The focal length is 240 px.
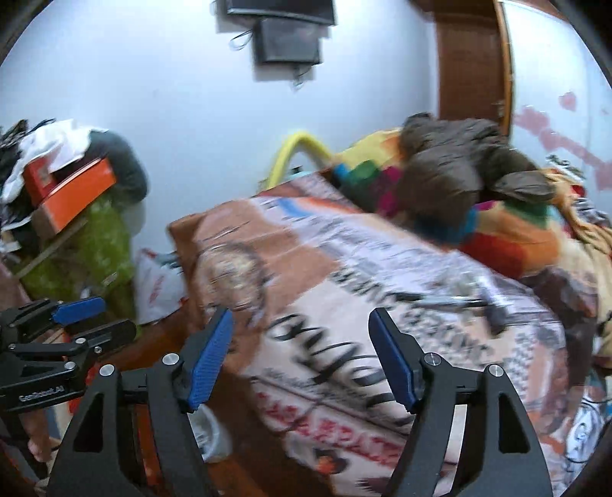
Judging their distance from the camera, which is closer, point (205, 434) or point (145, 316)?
point (205, 434)

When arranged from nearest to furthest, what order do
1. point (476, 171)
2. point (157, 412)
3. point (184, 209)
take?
point (157, 412) → point (476, 171) → point (184, 209)

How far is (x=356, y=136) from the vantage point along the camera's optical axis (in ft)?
5.309

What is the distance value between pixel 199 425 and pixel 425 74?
10.833ft

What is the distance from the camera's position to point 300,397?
281 millimetres

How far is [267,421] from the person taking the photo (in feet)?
0.939

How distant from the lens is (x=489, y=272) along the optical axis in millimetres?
348

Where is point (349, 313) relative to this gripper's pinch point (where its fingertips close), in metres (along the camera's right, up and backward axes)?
(0.073, -0.052, -0.200)

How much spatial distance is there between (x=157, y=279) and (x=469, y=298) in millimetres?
1035

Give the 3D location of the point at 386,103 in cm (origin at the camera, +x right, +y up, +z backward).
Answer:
(75.7, 129.6, -164.2)

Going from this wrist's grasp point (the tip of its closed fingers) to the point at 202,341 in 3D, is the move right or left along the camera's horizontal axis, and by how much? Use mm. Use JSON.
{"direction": "left", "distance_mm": 40}

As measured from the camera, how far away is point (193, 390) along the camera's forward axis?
2.53 inches

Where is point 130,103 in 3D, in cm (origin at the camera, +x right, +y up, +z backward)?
(-74.7, 66.3, -68.6)

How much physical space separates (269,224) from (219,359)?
0.423 m

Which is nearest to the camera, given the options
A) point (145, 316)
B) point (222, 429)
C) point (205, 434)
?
point (222, 429)

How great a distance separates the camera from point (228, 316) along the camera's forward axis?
0.359 feet

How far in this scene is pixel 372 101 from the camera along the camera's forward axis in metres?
1.542

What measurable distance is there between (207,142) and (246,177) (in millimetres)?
313

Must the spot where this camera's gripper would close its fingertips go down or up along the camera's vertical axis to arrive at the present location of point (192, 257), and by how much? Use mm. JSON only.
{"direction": "up", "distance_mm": 28}

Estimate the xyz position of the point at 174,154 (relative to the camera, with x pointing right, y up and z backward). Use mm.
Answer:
(-600, 476, -951)

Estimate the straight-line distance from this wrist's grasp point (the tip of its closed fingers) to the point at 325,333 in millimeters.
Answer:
196

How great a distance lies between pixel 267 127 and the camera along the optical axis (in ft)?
3.872

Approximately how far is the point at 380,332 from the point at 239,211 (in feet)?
1.554

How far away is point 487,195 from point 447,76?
2554 mm

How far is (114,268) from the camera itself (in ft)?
1.915

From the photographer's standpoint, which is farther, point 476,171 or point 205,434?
point 205,434

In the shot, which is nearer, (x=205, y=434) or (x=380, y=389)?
(x=380, y=389)
